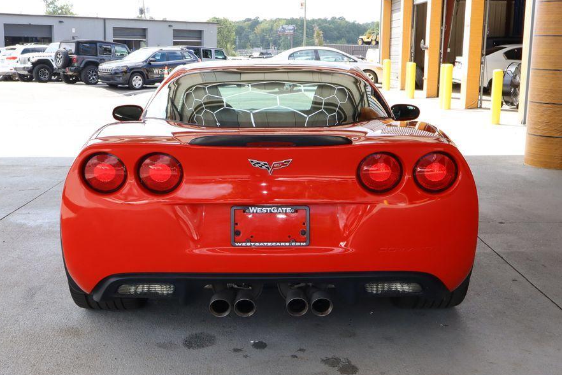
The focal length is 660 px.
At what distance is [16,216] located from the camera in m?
5.58

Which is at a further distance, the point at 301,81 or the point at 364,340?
the point at 301,81

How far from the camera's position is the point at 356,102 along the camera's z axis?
3860mm

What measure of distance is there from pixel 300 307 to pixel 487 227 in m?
2.81

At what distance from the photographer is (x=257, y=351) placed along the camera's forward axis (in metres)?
3.03

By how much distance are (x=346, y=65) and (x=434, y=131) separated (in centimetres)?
135

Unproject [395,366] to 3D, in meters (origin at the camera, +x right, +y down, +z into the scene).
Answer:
(0.50, 0.78, 2.90)

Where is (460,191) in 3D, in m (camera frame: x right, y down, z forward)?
(0.78, 0.02, 2.89)

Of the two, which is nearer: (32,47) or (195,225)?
(195,225)

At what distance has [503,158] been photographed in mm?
8613

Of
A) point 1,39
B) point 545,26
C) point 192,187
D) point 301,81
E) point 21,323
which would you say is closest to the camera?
point 192,187

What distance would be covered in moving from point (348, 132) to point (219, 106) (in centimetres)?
104

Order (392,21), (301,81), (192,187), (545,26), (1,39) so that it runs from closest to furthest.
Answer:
(192,187)
(301,81)
(545,26)
(392,21)
(1,39)

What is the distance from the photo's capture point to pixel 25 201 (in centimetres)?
616

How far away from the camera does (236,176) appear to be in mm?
2758

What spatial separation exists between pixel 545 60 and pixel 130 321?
6.24 metres

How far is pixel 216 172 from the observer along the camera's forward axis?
109 inches

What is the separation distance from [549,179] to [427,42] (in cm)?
1286

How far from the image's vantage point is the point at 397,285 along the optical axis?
9.58 ft

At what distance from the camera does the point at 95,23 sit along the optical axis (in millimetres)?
56633

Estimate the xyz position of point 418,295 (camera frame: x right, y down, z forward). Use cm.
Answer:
(61, 48, 294)

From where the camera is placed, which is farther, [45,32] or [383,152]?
[45,32]

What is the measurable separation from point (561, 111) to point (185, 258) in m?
6.27
